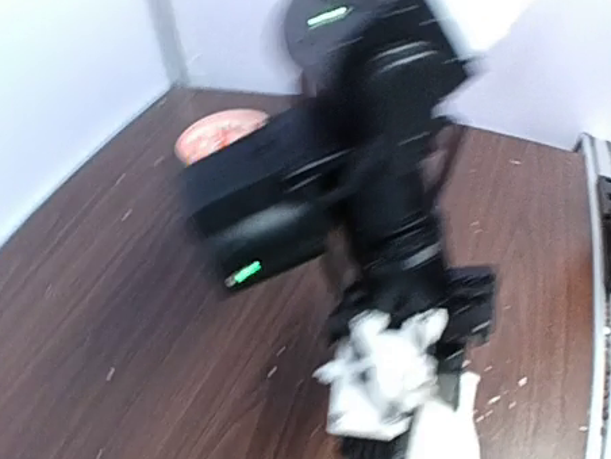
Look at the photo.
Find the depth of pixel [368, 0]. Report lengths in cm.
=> It's roughly 15.9 centimeters from the lens.
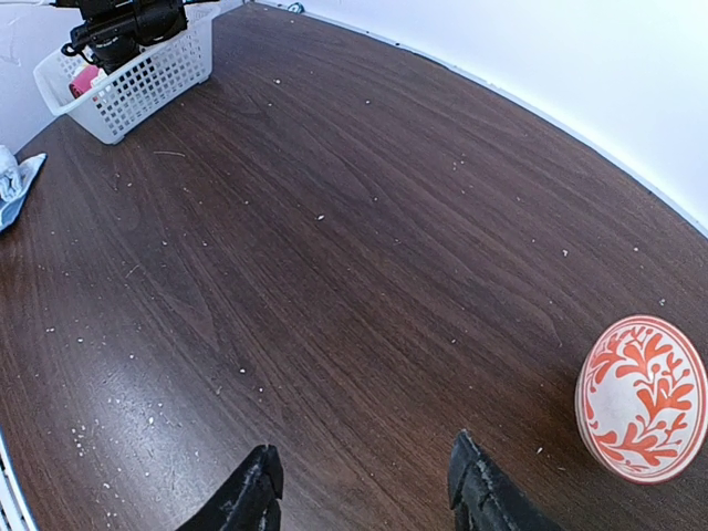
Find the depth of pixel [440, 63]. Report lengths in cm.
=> It's roughly 46.7 centimeters from the lens.
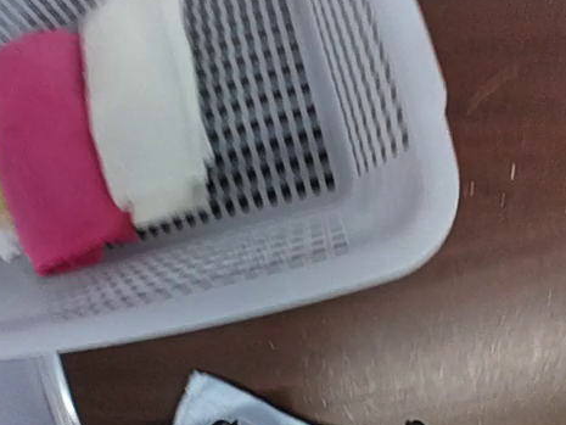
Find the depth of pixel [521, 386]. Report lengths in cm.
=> It's roughly 24.4 centimeters from the lens.
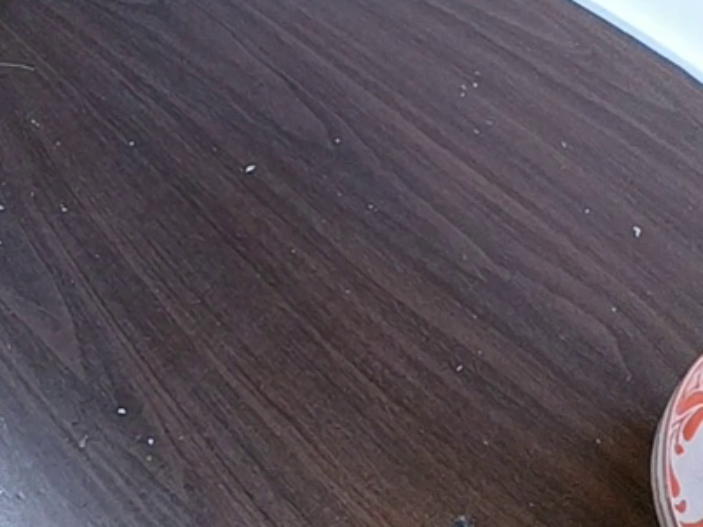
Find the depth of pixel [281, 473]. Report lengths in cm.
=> It's roughly 25.1 centimeters from the lens.
